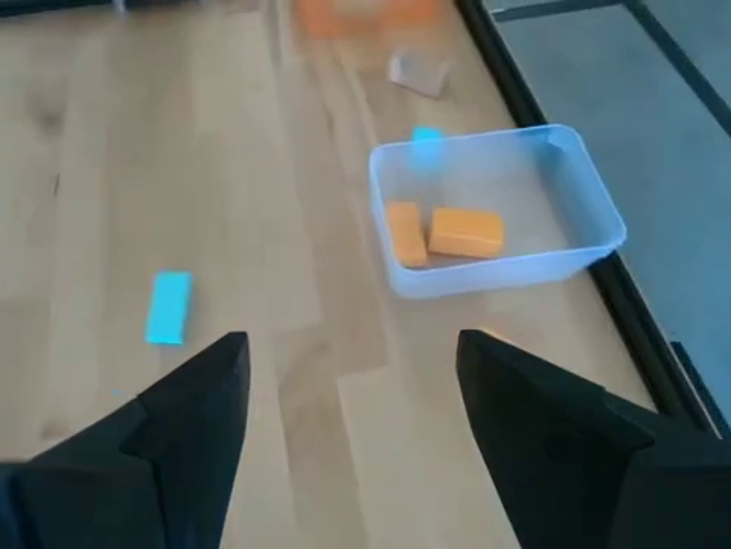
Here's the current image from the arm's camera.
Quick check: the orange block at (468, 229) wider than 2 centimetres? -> Yep
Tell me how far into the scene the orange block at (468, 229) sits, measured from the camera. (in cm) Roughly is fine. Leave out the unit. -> 44
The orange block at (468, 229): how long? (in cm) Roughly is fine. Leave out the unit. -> 6
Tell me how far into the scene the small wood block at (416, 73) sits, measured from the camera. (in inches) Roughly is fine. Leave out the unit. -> 22
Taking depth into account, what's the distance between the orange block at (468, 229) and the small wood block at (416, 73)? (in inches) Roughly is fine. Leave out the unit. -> 9
